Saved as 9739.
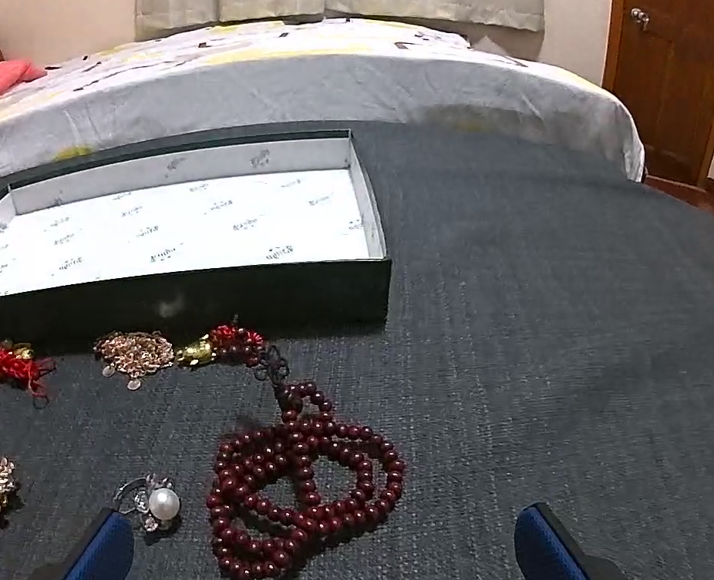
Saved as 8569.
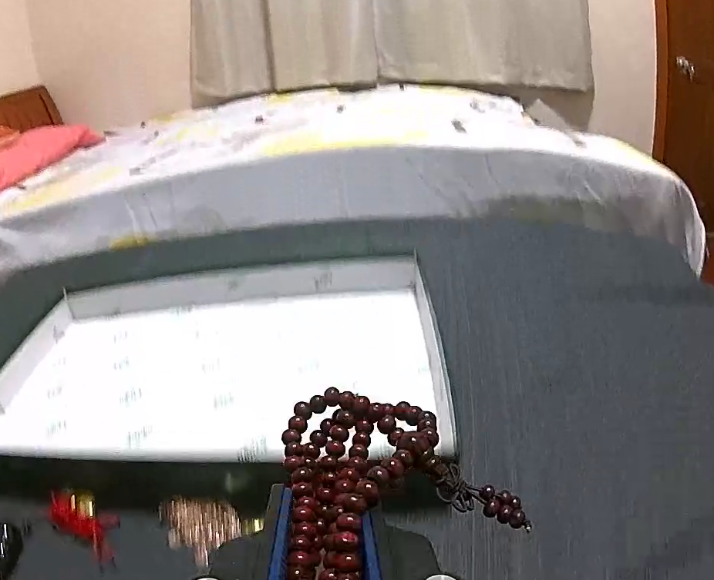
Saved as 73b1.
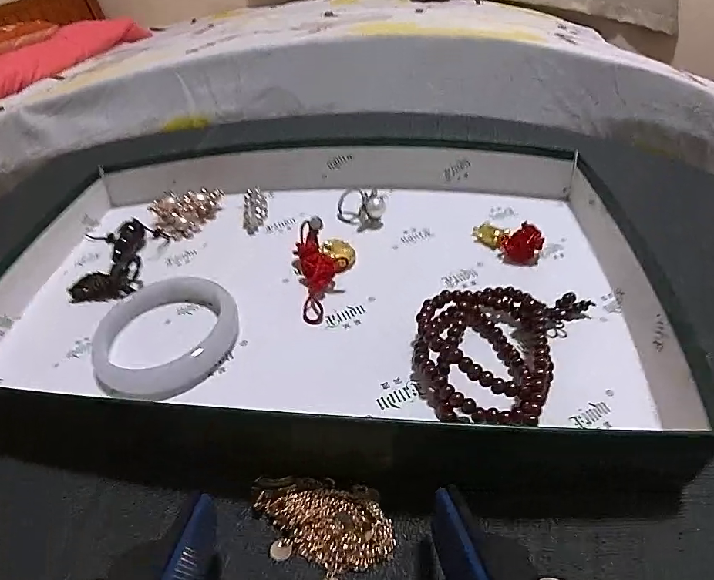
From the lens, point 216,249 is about 257 millimeters away.
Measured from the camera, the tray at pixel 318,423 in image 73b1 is 120 millimeters away.
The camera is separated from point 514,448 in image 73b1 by 118 millimeters.
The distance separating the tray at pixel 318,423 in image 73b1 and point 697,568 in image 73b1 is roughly 135 millimeters.
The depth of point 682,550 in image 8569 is 160 millimeters.
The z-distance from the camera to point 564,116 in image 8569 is 1866 millimeters.
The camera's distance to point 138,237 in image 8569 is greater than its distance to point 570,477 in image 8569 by 449 millimeters.
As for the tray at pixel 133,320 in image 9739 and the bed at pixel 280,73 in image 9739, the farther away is the bed.
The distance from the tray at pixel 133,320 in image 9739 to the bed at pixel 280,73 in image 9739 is 485 millimeters.
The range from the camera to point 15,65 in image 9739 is 1264 millimeters.
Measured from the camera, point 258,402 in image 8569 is 281 millimeters away.
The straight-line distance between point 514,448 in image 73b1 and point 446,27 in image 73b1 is 588 millimeters.
